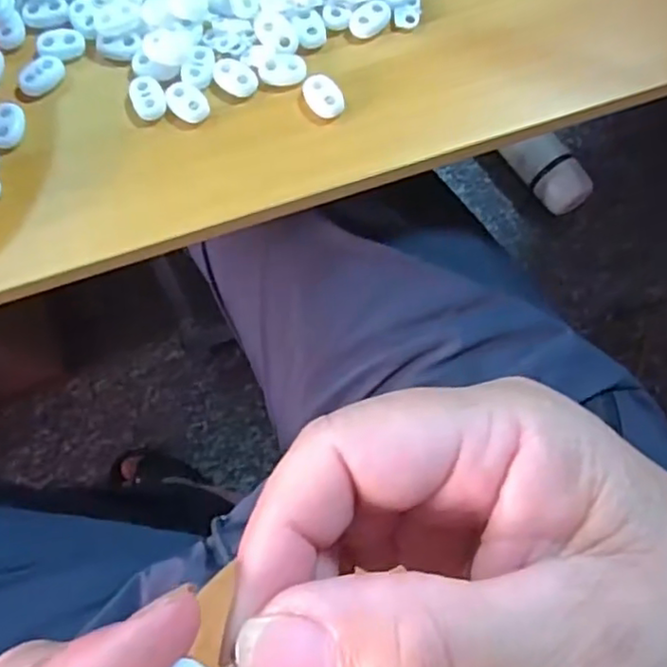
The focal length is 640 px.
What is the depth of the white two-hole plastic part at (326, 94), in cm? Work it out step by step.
Opposite edges: (323, 74), (323, 119)
Physical size ≈ 2.1 cm
Size in pixels = 119 - 74 = 45 px
Distance = focal length × physical size / size in pixels = 640 × 2.1 / 45 = 29.9 cm
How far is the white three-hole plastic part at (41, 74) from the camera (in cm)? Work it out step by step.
Opposite edges: (23, 94), (60, 59)
Physical size ≈ 2.4 cm
Size in pixels = √((60 - 23)² + (94 - 59)²) = 51 px
Distance = focal length × physical size / size in pixels = 640 × 2.4 / 51 = 30.1 cm
